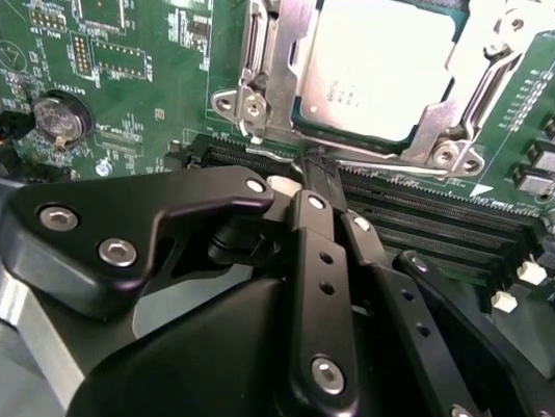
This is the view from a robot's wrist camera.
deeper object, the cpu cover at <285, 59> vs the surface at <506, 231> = surface at <506, 231>
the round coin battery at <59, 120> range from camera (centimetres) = 16.4
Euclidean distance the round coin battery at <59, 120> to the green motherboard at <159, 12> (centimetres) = 6.4
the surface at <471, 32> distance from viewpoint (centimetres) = 11.4
